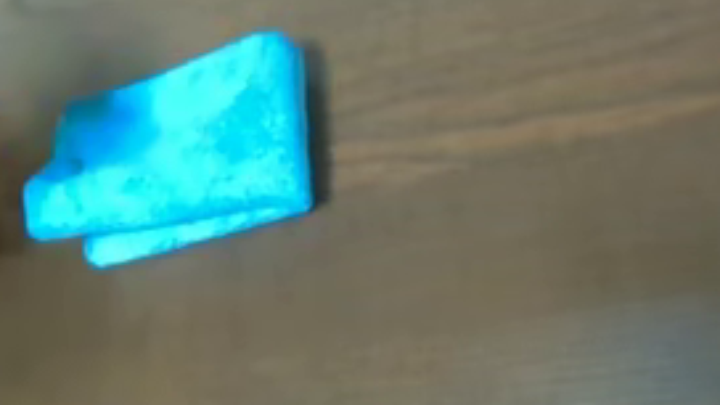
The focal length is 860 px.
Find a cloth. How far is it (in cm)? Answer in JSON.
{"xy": [181, 168], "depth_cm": 44.2}
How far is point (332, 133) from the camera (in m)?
0.464
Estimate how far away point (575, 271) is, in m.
0.369
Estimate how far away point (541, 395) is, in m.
0.348
